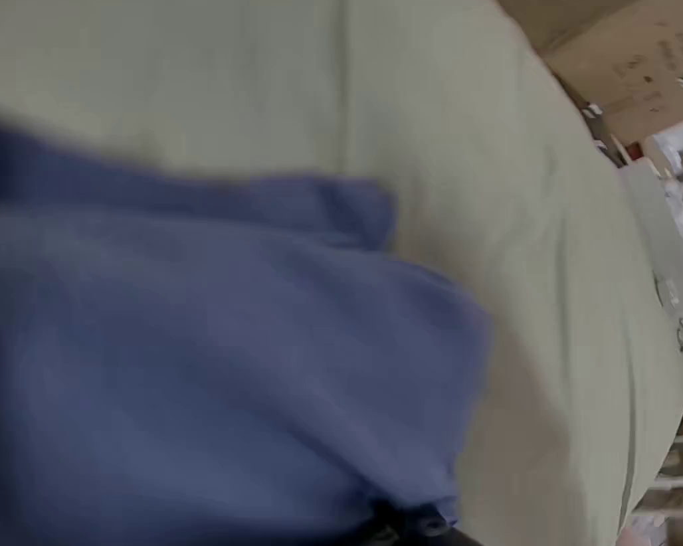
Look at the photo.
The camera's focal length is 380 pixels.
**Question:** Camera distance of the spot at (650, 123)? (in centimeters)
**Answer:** 66.7 cm.

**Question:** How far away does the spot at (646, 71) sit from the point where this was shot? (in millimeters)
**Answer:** 496 mm.

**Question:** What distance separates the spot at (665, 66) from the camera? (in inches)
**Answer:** 18.6 in.

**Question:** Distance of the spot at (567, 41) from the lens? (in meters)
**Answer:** 0.467 m.

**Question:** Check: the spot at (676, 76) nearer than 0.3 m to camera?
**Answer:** No.

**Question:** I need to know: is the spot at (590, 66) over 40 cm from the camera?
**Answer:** Yes.

